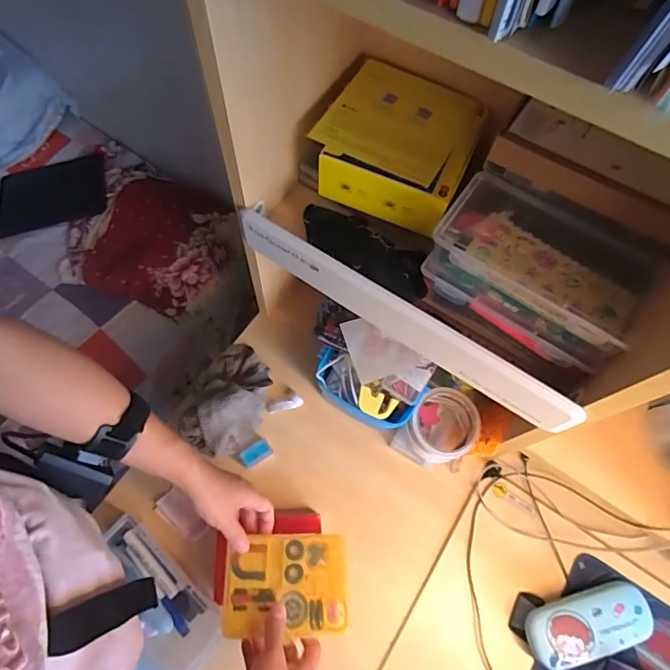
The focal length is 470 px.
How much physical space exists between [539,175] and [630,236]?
0.09 meters

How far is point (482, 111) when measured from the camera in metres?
0.48

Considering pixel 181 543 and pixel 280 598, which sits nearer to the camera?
pixel 280 598

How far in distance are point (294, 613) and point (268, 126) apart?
1.720ft

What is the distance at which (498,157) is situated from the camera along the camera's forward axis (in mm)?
420

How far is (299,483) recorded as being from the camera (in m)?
0.68

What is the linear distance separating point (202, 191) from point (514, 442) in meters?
0.81

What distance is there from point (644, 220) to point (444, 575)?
48.7 centimetres

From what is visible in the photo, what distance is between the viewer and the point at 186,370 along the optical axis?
3.280ft

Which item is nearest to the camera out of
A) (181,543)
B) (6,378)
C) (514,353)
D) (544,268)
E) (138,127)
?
(6,378)

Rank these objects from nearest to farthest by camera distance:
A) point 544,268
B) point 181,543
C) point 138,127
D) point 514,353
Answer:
point 544,268 → point 514,353 → point 181,543 → point 138,127

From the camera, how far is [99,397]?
16.39 inches

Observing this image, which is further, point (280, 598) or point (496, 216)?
point (280, 598)

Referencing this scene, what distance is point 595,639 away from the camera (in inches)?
22.93

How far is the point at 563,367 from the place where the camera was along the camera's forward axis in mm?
463

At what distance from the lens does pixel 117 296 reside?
3.205ft

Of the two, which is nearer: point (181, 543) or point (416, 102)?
point (416, 102)

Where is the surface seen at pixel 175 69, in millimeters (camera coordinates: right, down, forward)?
(-480, -796, 1346)

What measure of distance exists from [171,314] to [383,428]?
52.3 cm

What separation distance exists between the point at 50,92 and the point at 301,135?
99.7cm

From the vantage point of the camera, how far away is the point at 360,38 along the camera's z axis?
49.9cm

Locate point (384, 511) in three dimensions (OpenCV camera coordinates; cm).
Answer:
(6.7, 24.4, 67.3)

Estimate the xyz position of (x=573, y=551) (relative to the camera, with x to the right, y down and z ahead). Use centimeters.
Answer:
(30.9, 28.0, 64.4)
